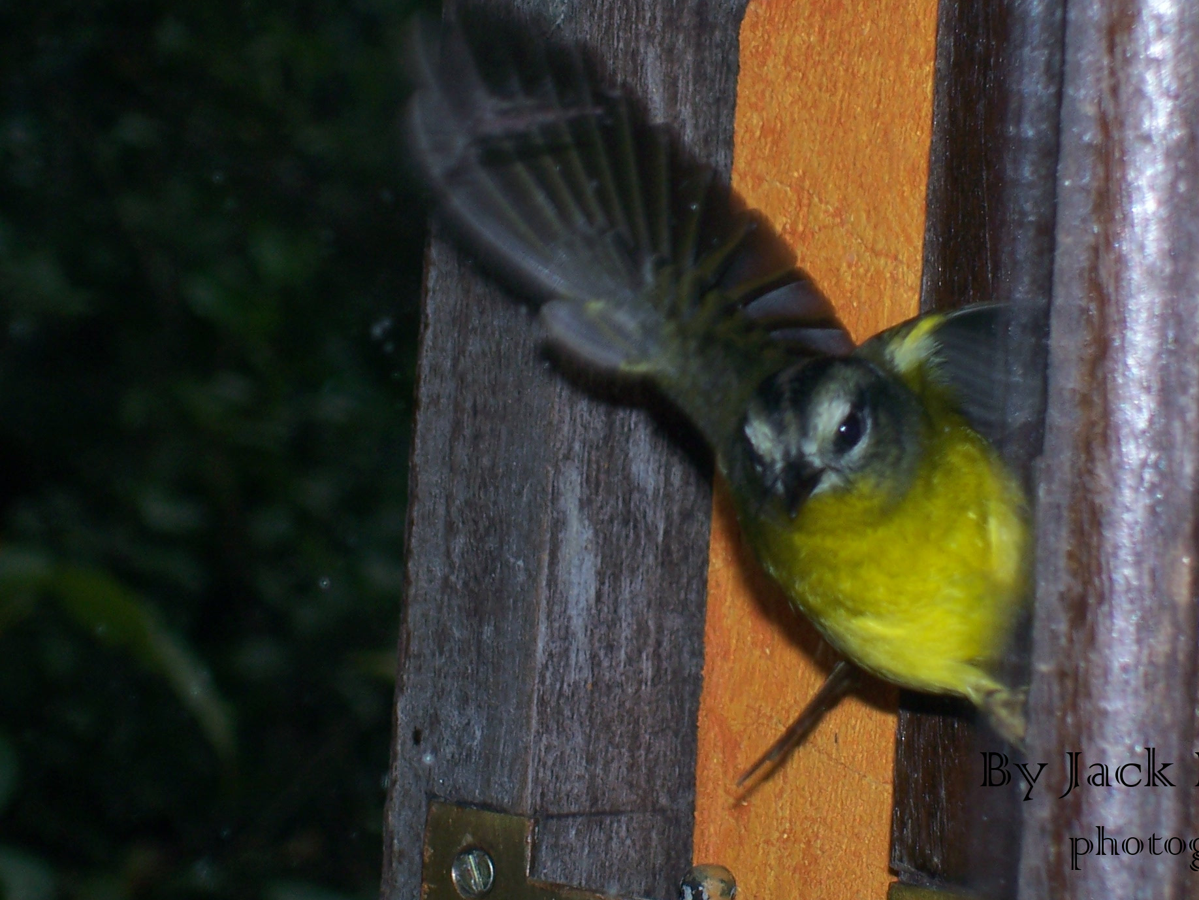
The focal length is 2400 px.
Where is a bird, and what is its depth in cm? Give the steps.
Location: (748, 364)
Edge pixels: (417, 27), (1025, 731)
Apparent size = sqrt((1025 - 417)**2 + (731 - 27)**2) = 930 px
Physical size ~ 10.8 cm
Distance from the camera = focal length * physical size / apparent size = 2400 * 10.8 / 930 = 27.9 cm
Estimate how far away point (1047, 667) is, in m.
0.202
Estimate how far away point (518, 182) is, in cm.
28.0
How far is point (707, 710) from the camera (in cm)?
29.8
